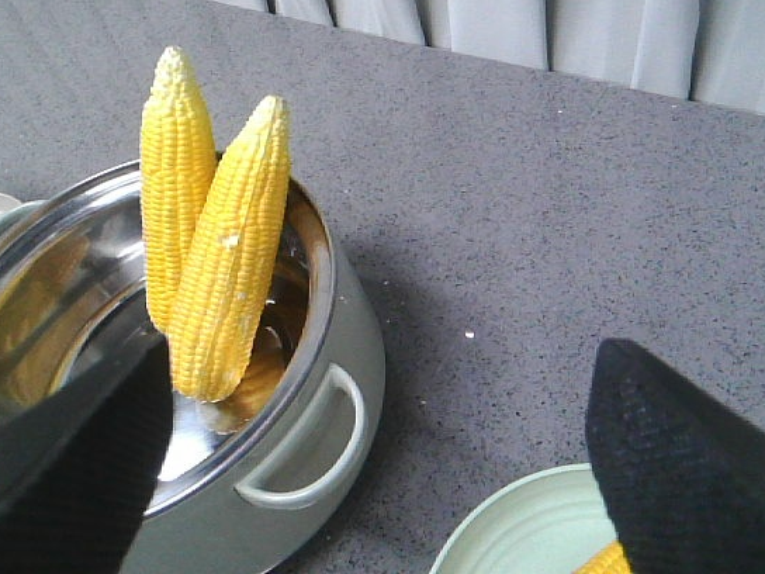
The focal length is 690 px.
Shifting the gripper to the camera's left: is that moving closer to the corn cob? yes
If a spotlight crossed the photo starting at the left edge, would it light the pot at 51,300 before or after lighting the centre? before
